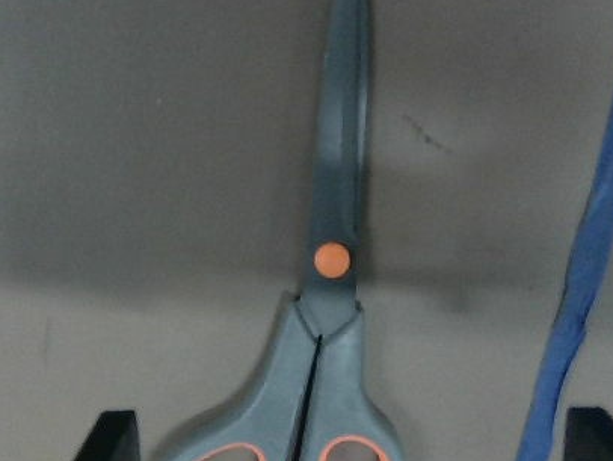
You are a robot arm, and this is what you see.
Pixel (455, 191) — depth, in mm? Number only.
194

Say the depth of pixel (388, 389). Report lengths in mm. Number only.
207

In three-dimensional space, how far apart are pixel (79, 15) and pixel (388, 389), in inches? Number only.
5.4

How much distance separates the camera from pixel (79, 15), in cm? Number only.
18.6

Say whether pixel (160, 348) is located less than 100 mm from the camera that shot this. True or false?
False.

